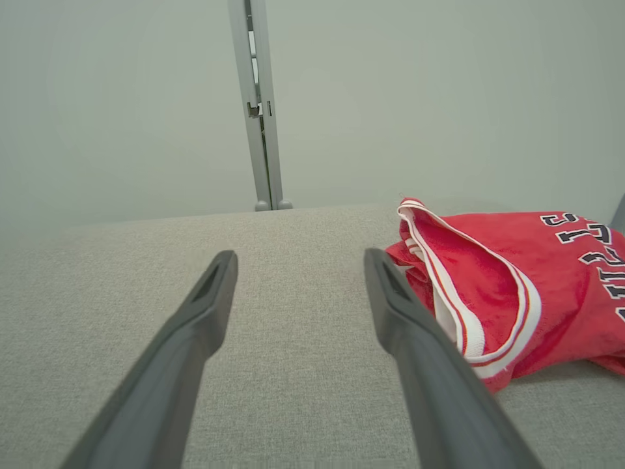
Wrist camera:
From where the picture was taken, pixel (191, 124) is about 793 mm away.
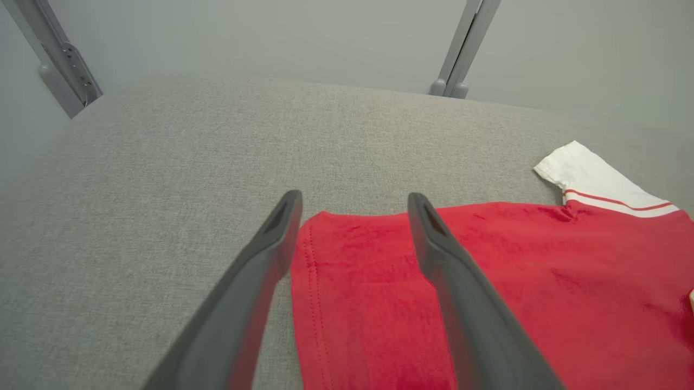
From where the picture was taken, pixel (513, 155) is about 316 mm away.
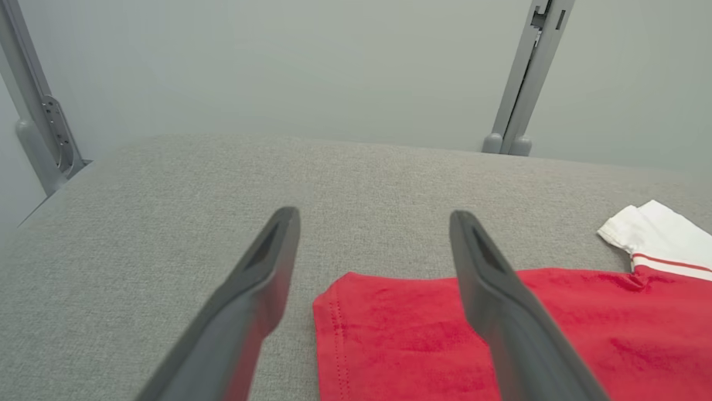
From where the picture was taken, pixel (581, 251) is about 337 mm away.
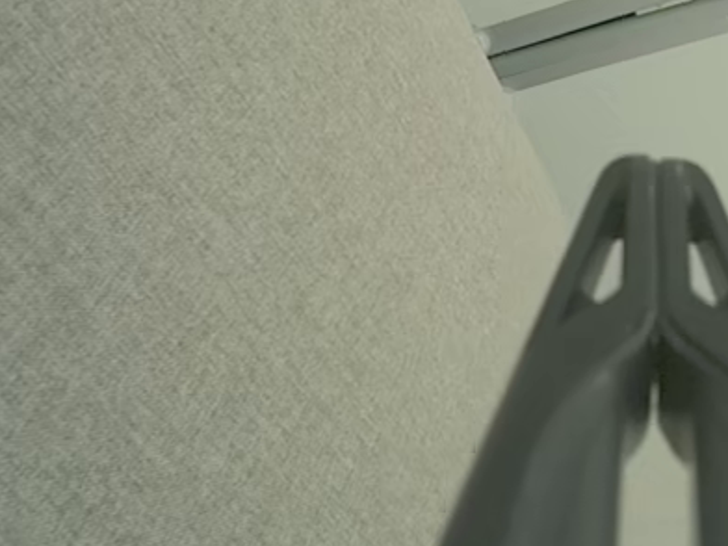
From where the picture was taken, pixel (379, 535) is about 297 mm away.
